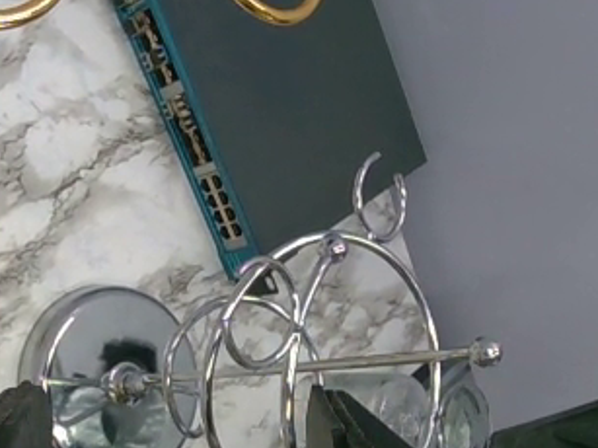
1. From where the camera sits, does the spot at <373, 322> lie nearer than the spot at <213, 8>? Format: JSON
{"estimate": false}
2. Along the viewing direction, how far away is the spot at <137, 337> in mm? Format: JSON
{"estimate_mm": 545}
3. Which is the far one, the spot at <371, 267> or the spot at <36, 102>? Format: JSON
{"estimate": "spot at <371, 267>"}
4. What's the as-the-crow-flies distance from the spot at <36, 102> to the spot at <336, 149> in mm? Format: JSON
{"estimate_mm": 287}
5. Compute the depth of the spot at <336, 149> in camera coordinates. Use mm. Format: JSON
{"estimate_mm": 723}
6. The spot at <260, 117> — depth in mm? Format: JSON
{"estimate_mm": 653}
